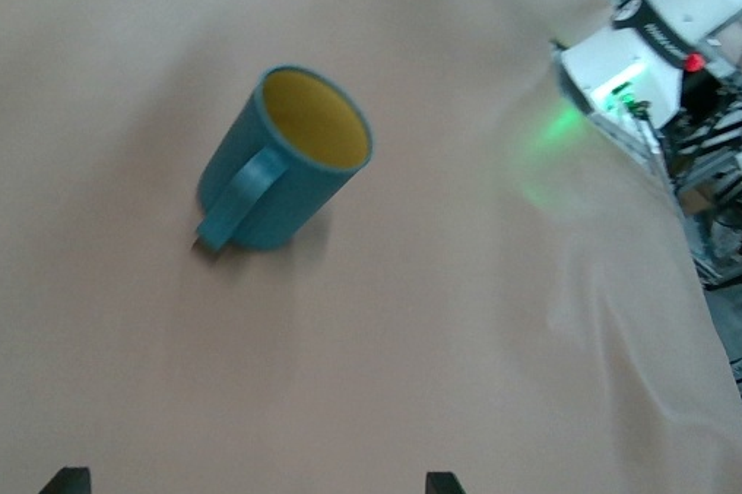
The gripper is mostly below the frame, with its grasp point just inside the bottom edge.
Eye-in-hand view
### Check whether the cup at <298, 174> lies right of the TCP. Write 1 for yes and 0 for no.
1

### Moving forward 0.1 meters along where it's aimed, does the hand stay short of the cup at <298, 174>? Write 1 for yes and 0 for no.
1

